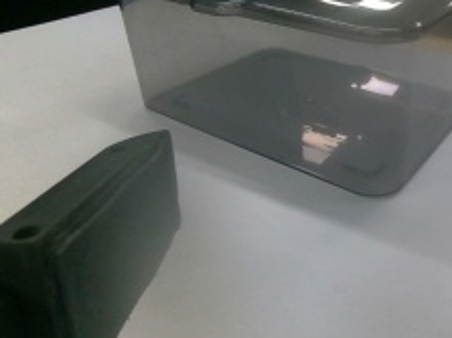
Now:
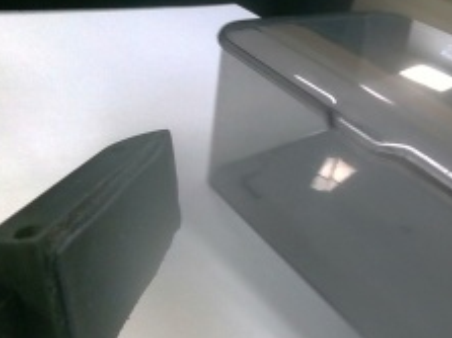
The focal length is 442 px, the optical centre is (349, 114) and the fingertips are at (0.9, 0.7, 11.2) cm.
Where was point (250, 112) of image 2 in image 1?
[167, 45]
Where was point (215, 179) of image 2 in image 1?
[151, 103]
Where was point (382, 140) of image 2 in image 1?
[222, 2]
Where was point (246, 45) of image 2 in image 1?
out of view
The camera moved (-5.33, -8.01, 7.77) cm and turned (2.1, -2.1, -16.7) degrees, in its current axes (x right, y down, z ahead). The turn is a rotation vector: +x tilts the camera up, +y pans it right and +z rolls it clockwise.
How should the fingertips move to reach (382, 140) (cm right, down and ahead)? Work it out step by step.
Same point in image 1: (222, 2)
Lens distortion: small
Corrected for the turn = (222, 2) rotated by (-2.1, 2.1, 16.7) degrees = (275, -9)
Disparity in y = -9 - 140 = -149 px
Pixels from centre = -9 - 114 = -123 px
Depth = (focal length * move down - pixels from centre * move ahead) / disparity = (442 * (-8.01) - (-123) * 7.77) / (-149) = (-3540.42 - (-955.71)) / (-149) = -2584.71 / (-149) = 17.3 cm
Right of the camera = (x - centre x) * depth / focal length = (382 - 349) * 17.3 / 442 = 1.3 cm
Down from the camera = (y - centre y) * depth / focal length = (140 - 114) * 17.3 / 442 = 1.0 cm
From the fingertips = (right, down, depth) - fingertips = (1.3, 1.0, 17.3) - (0.9, 0.7, 11.2) = (0.4, 0.3, 6.1) cm
Between the fingers? no
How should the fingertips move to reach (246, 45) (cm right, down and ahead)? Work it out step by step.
Same point in image 1: out of view, so can't triangulate
Depth ~ 22.6 cm
Right of the camera = (x - centre x) * depth / focal length = (246 - 349) * 22.6 / 442 = -5.3 cm
Down from the camera = (y - centre y) * depth / focal length = (45 - 114) * 22.6 / 442 = -3.5 cm
From the fingertips = (right, down, depth) - fingertips = (-5.3, -3.5, 22.6) - (0.9, 0.7, 11.2) = (-6.2, -4.2, 11.4) cm
Between the fingers? no
